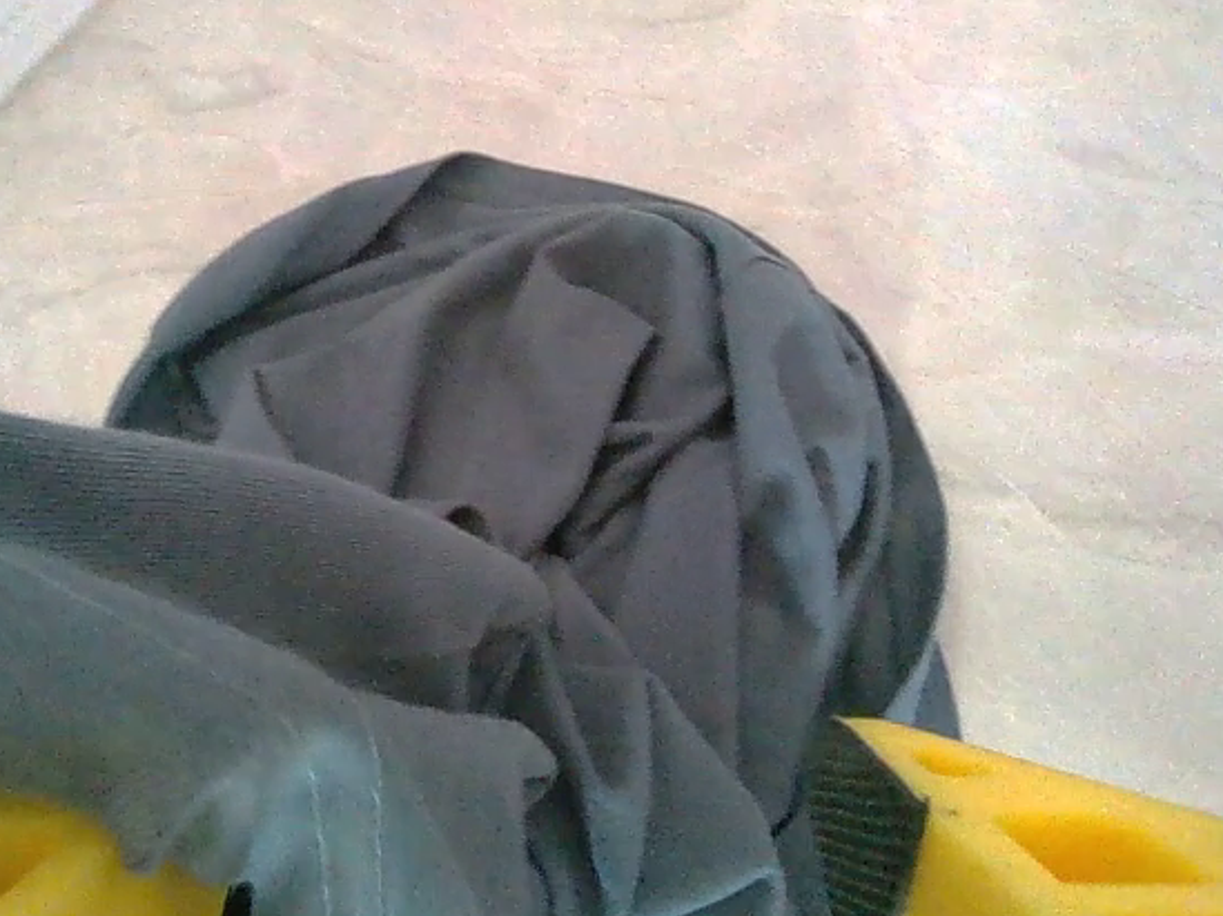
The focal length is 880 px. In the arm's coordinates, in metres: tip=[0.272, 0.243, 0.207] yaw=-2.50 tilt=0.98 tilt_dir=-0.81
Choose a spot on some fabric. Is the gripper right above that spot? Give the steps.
Fabric: at (493, 520)
Spot straight below the gripper: (618, 852)
Offset right in the picture ≈ -0.036 m
Offset up in the picture ≈ 0.098 m
Picture right, in the arm's axes = (cos(yaw), sin(yaw)) = (cos(-2.50), sin(-2.50)) = (-0.801, -0.598)
Picture up, in the arm's axes = (-sin(yaw), cos(yaw)) = (0.598, -0.801)
Move = offset right × picture right + offset up × picture up = -0.036 × (-0.801, -0.598) + 0.098 × (0.598, -0.801) = (0.087, -0.057) m
New position = tip + move = (0.272, 0.243) + (0.087, -0.057) = (0.359, 0.186) m
Length of the move = √(0.087² + (-0.057)²) = 0.104 m
Lined up (within 0.02 m)? 0.104 ≥ 0.02, so no
